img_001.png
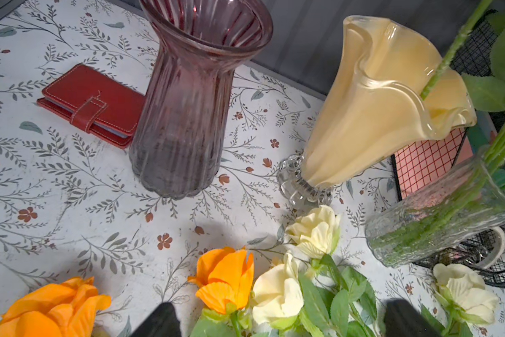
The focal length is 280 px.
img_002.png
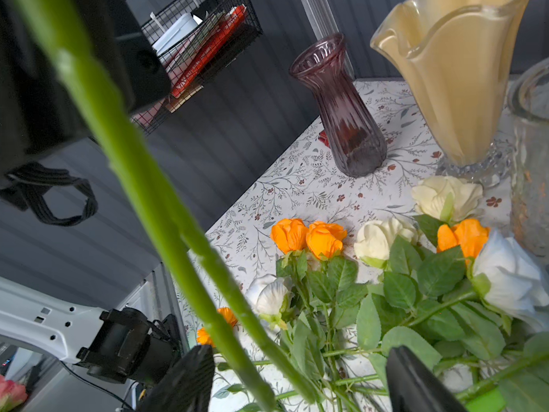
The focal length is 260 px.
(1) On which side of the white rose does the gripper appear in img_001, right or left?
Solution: left
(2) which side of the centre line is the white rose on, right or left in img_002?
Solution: right
